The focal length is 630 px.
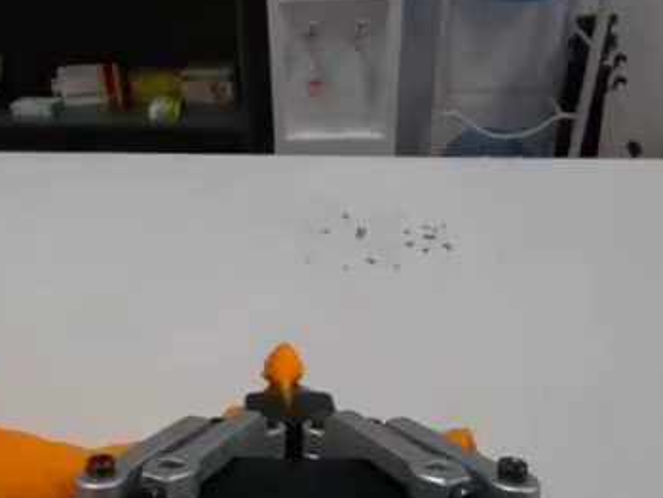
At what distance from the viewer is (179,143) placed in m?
1.776

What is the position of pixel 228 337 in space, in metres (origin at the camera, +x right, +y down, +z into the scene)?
(-0.070, 0.059, 0.419)

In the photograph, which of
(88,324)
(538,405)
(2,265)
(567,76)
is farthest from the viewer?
(567,76)

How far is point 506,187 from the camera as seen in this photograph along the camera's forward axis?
59.7 centimetres

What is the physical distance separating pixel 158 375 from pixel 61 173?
341 mm

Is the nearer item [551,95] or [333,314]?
[333,314]

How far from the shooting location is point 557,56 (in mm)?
1767

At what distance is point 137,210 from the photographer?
564 mm

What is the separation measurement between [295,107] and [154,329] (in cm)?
116.1

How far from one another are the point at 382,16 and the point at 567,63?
634 mm

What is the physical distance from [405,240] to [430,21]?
4.475 feet

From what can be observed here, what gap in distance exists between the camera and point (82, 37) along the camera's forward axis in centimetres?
176.8

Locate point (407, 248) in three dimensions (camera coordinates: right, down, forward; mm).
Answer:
(59, -1, 511)

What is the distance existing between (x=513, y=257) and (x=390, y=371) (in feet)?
0.536

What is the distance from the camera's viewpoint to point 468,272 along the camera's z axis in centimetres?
48.3

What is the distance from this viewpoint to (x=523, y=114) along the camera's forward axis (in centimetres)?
185.4

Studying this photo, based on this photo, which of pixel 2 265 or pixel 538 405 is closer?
pixel 538 405

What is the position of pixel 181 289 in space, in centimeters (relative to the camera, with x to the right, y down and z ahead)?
(-11.3, 3.1, 46.2)

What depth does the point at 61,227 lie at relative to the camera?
541mm

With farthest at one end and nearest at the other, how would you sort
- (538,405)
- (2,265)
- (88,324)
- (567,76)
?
1. (567,76)
2. (2,265)
3. (88,324)
4. (538,405)

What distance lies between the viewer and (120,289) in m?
0.462

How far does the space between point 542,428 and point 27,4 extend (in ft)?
6.150

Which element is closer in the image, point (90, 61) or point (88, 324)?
point (88, 324)
